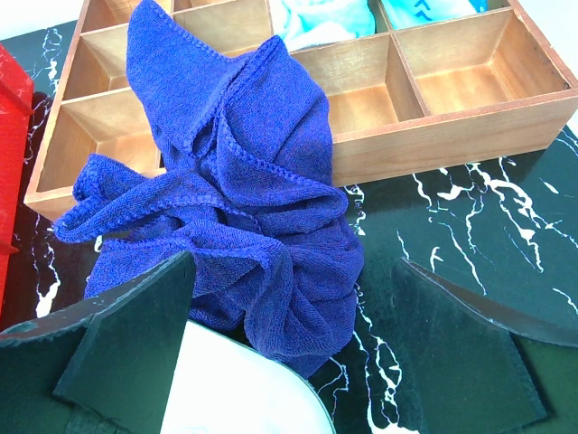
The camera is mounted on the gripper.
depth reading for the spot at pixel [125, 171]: 205 mm
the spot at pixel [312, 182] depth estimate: 200 mm
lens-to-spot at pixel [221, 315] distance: 183 mm
